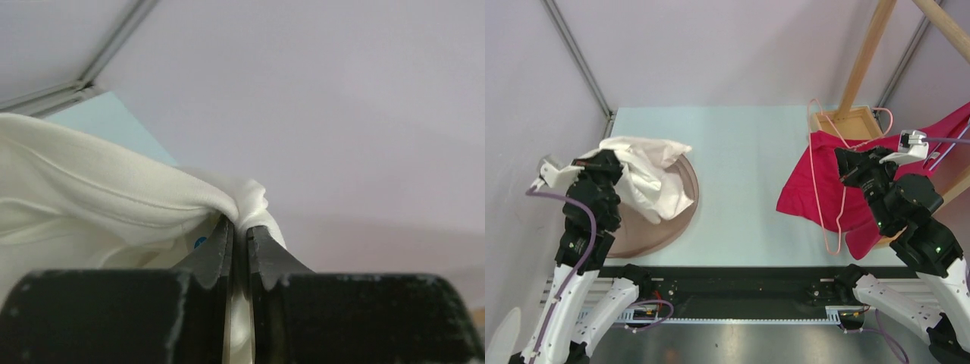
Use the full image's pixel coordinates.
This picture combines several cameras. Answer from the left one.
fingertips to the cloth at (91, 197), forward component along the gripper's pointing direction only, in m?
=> 0.008
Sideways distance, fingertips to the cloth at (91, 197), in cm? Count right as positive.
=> -7.5
